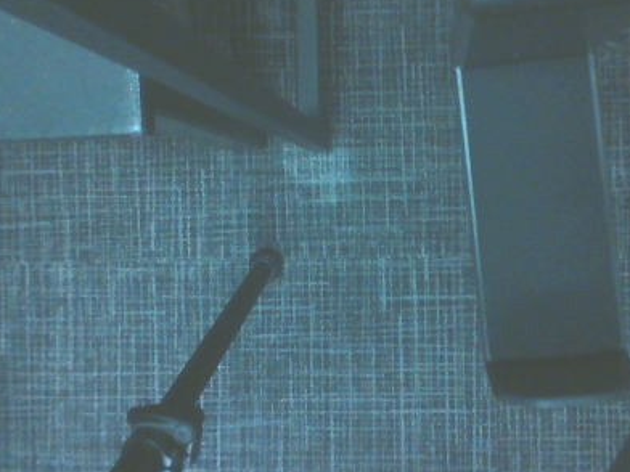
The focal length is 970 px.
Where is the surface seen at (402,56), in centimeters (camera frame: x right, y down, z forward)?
(8.3, -17.1, 92.2)

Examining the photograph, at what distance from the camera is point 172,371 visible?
0.96m

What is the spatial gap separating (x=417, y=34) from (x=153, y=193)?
0.30m

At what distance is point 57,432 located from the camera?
0.98 meters

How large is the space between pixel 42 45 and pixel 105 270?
495mm

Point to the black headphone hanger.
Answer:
(544,222)

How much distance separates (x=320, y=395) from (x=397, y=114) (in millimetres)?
279

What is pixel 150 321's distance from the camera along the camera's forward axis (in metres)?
0.96

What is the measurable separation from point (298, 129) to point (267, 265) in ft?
0.64

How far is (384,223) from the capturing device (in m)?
0.93

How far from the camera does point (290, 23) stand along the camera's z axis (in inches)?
36.93

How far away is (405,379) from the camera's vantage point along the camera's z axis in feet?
3.03

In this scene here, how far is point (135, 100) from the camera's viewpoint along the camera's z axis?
48.7 centimetres

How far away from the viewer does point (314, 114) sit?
90.7 cm

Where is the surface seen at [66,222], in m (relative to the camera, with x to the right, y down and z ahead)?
(-0.243, -0.014, 0.970)
